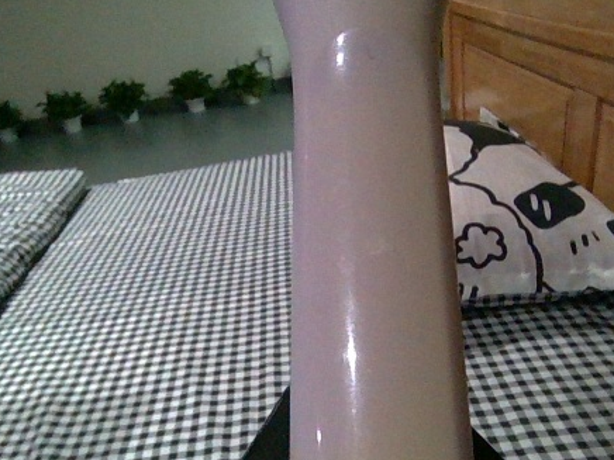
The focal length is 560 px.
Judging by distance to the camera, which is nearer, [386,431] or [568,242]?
[386,431]

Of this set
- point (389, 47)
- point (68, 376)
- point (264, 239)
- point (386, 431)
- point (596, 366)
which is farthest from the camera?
point (264, 239)

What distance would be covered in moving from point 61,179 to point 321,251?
5.183 feet

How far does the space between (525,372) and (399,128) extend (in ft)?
2.17

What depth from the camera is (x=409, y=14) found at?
95mm

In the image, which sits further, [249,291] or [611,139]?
[249,291]

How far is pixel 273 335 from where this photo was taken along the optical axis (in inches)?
32.55

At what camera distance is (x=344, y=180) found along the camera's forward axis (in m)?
0.09

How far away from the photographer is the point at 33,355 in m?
0.87

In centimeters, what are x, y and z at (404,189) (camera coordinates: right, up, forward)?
(1.5, 0.6, 8.5)

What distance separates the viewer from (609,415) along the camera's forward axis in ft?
1.94

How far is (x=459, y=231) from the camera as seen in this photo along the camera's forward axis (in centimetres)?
73.7

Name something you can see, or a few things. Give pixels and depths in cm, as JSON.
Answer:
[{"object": "beige handle", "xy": [373, 282], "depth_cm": 7.9}]

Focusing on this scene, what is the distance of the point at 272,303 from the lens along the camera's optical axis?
0.91m

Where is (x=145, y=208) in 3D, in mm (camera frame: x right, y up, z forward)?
(-392, 50, 1375)

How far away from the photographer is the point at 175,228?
4.074 ft

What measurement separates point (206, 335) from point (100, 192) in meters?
0.85

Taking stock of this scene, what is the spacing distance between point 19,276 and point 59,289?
0.12m
